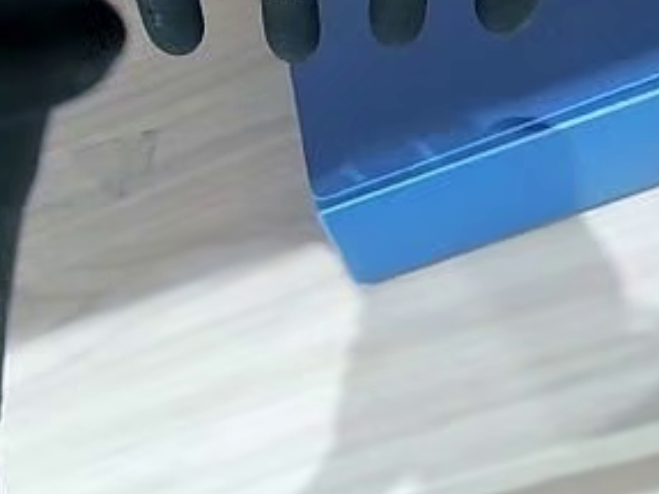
Q: What distance is the point at (653, 272) from the camera at? (Unit: cm) Round it. Write numbers in words.
A: Twenty-three centimetres.
Q: Which has the larger distance to the camera, the point at (97, 481) or the point at (53, 327)?
A: The point at (53, 327).
Q: Range to the point at (547, 83)? (Unit: cm) Round it. Write numbers in words.
A: Twenty-three centimetres.
